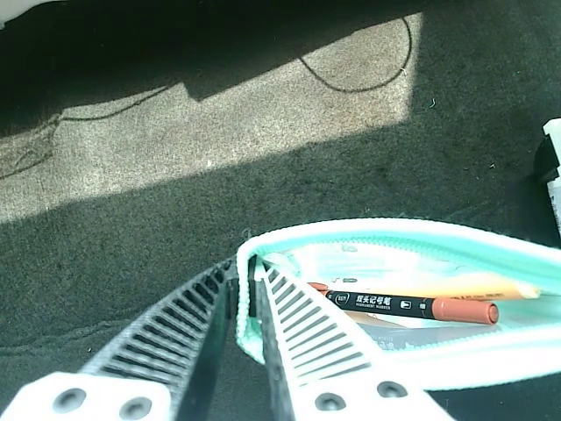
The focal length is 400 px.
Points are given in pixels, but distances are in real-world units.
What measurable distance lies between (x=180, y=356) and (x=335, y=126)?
209 millimetres

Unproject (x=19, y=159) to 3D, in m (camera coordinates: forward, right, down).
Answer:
(0.271, -0.171, -0.030)

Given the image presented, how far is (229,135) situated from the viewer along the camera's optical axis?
0.27 m

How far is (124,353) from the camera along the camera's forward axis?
0.09 m

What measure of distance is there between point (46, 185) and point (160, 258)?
9.2 cm

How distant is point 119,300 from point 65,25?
0.19m

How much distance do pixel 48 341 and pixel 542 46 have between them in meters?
0.39

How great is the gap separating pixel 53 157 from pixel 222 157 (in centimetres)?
11.4

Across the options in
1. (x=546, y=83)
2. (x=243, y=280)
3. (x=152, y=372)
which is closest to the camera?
(x=152, y=372)

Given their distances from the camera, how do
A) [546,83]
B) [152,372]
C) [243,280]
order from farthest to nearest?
[546,83] → [243,280] → [152,372]

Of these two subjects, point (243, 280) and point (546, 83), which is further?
point (546, 83)

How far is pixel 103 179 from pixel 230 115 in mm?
97

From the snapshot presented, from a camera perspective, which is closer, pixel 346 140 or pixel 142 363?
pixel 142 363

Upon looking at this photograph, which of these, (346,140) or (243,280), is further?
(346,140)

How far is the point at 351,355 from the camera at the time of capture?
0.09 meters

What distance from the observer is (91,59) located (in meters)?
0.27

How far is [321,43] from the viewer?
0.26 metres

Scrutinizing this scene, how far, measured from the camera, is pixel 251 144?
27.0 centimetres

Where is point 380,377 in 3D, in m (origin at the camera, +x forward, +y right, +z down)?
(0.080, 0.022, 0.034)

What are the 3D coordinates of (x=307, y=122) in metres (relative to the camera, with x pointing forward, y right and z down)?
(0.269, 0.024, -0.055)

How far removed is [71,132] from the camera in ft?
0.89

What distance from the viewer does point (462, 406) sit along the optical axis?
27.6 centimetres

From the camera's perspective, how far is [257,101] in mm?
268
